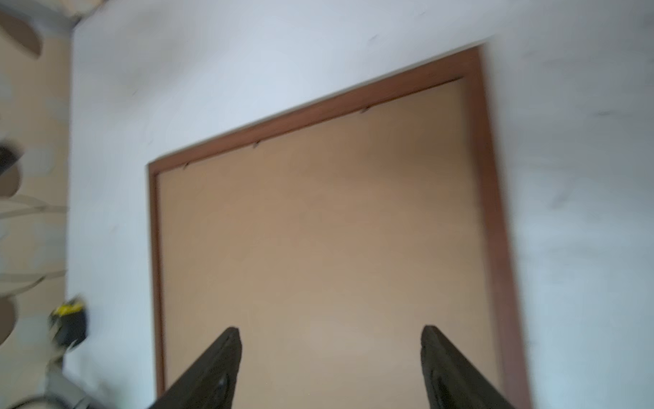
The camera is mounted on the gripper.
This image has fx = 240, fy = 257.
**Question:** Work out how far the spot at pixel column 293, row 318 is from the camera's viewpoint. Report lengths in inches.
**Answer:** 9.8 inches.

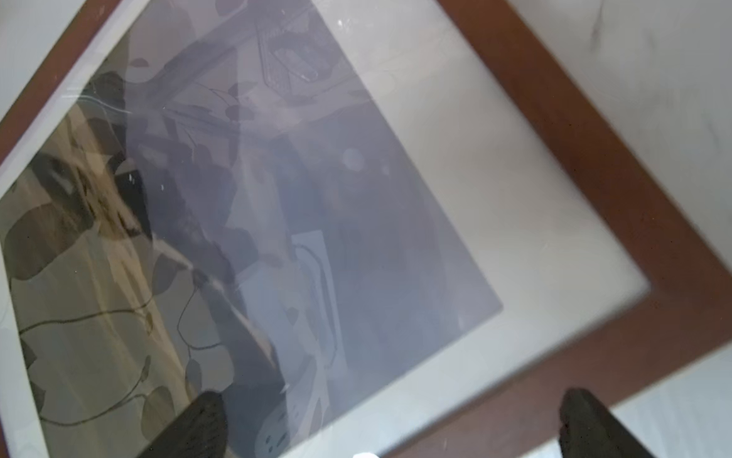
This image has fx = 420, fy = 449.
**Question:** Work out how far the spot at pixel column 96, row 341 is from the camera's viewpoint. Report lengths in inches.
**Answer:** 11.4 inches.

